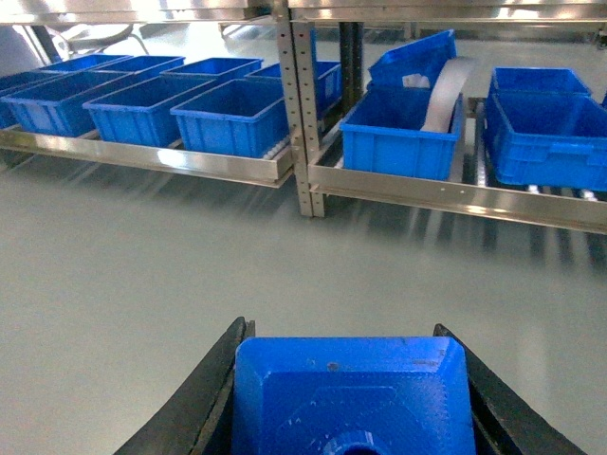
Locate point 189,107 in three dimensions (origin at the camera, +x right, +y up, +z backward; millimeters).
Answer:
(-476, 506, -1489)

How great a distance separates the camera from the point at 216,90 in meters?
1.65

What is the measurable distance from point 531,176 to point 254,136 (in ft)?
2.98

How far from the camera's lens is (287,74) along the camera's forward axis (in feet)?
4.05

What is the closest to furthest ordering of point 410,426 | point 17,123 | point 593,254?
point 410,426 < point 593,254 < point 17,123

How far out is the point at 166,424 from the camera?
2.56 inches

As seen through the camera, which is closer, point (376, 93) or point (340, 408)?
point (340, 408)

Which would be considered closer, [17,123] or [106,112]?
[106,112]

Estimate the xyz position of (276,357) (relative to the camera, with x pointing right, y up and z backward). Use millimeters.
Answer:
(-6, -22, -70)

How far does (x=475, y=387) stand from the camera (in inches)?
2.82

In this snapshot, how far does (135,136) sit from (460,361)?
172.9 centimetres

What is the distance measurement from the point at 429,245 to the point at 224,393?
4.914 ft

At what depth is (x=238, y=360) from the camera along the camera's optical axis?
7.7 centimetres

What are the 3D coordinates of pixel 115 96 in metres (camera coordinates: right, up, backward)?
(-0.860, 0.620, -1.671)

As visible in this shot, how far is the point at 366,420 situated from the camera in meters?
0.06

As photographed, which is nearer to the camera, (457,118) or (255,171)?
(457,118)

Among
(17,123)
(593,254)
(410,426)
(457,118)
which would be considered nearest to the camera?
(410,426)

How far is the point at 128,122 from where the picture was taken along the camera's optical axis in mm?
1536

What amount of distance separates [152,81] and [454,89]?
139.1 cm

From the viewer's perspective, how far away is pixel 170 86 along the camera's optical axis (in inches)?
75.63

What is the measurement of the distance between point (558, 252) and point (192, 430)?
5.355ft

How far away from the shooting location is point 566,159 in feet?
3.61
